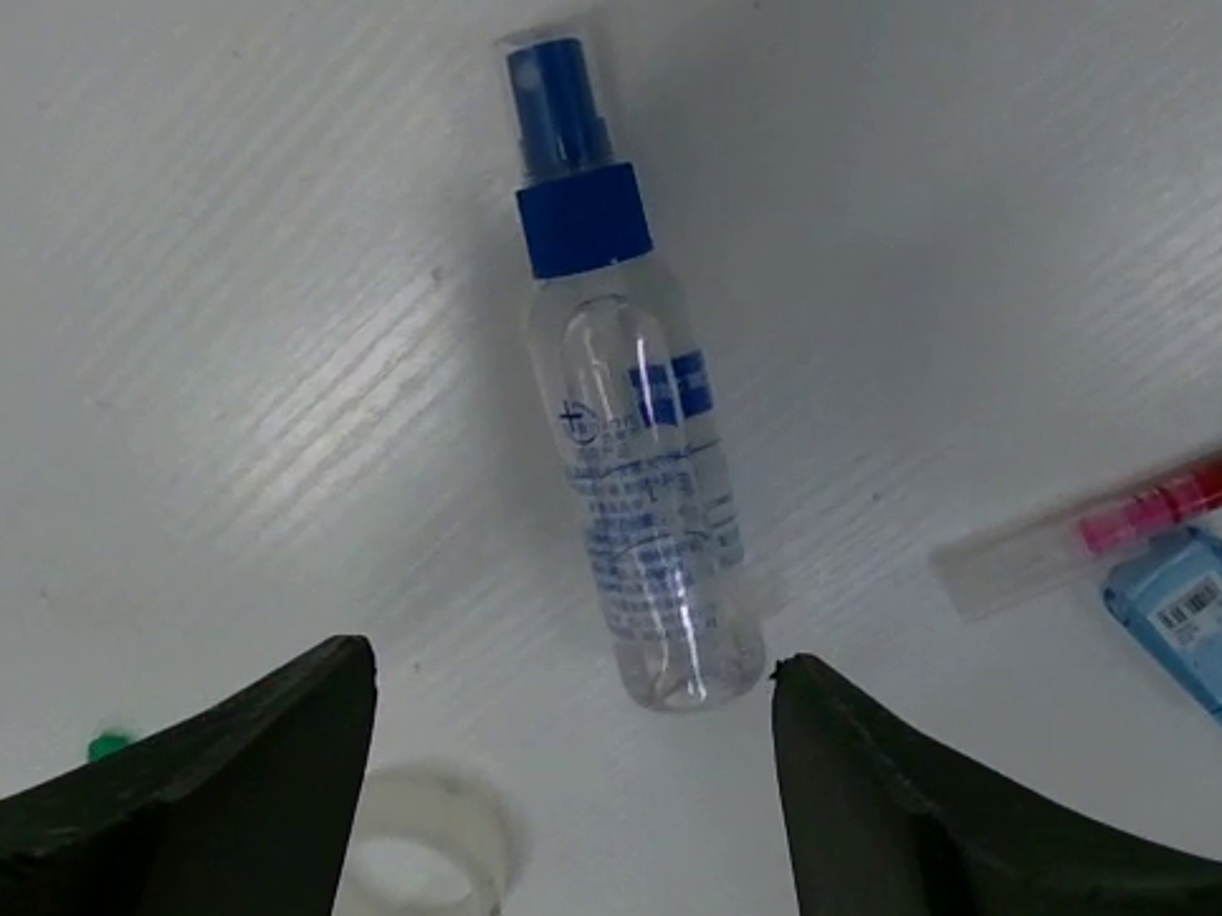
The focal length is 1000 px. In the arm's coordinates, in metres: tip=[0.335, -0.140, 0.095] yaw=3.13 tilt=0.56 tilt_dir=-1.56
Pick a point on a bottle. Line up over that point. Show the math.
Bottle: pixel (616, 350)
Spot straight below the gripper: (583, 550)
Gap right in the picture ≈ 0.007 m
Gap up in the picture ≈ 0.040 m
Picture right, in the arm's axes = (cos(yaw), sin(yaw)) = (cos(3.13), sin(3.13)) = (-1.000, 0.012)
Picture up, in the arm's axes = (-sin(yaw), cos(yaw)) = (-0.012, -1.000)
Move = gap right · picture right + gap up · picture up = 0.007 · (-1.000, 0.012) + 0.040 · (-0.012, -1.000) = (-0.007, -0.040) m
Goal = tip + move = (0.335, -0.140) + (-0.007, -0.040) = (0.328, -0.180) m
Length of the move = √((-0.007)² + (-0.040)²) = 0.041 m
Lined up before the move (within 0.02 m)? 0.041 ≥ 0.02, so no
